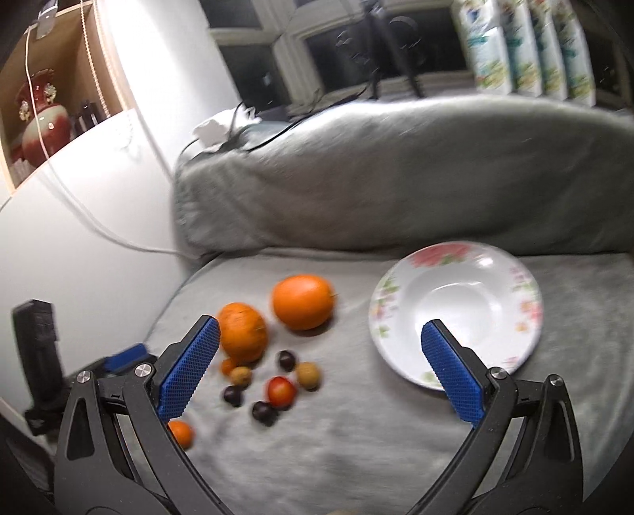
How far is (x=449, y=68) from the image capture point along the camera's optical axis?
25.41 inches

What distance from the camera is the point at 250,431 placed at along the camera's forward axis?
0.194 m

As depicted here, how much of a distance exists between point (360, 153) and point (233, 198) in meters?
0.231

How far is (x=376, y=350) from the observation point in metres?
0.232

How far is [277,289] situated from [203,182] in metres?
0.259

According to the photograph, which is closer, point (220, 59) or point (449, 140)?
point (449, 140)

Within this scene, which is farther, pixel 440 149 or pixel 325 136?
pixel 325 136

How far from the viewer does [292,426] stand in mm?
191

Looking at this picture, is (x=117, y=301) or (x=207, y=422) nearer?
(x=207, y=422)

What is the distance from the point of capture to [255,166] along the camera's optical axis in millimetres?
310

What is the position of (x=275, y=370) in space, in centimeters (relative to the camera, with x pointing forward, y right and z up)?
(25.1, -4.8, -13.8)

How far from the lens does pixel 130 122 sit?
1.075ft

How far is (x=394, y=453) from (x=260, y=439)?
128 millimetres

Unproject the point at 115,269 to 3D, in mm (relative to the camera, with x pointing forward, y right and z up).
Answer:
(330, -371, -36)

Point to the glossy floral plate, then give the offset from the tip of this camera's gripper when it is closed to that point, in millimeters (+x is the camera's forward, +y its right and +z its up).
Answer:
(515,277), offset (68, 210, 7)

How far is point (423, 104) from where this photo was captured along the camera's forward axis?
0.204 meters

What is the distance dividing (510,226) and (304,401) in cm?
30.5

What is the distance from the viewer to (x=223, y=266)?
0.460 meters
